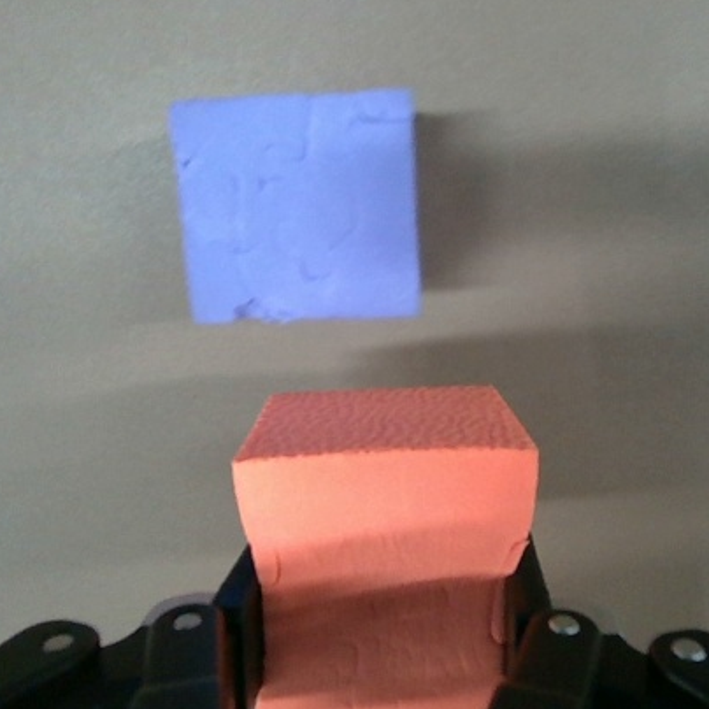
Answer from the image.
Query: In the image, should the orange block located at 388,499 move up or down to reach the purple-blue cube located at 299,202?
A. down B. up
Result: B
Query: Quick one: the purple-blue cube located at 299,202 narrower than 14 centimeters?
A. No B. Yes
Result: B
